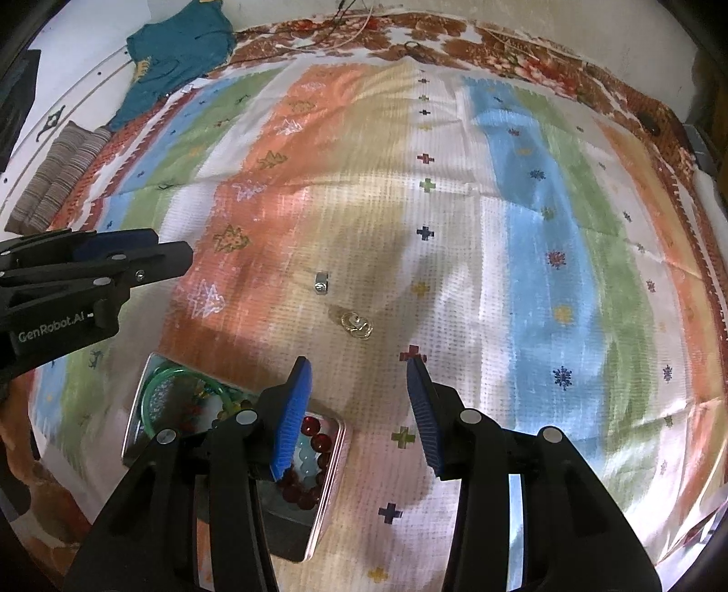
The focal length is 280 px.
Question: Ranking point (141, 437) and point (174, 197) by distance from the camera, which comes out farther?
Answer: Point (174, 197)

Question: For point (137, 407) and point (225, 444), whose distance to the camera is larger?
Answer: Point (137, 407)

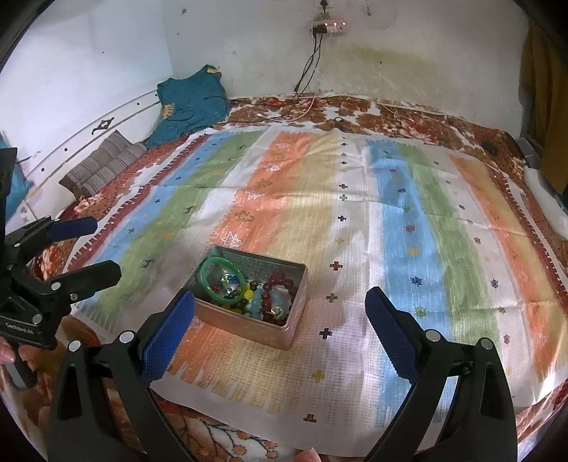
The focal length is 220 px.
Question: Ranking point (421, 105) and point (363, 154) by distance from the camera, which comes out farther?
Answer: Point (421, 105)

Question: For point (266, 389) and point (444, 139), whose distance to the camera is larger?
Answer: Point (444, 139)

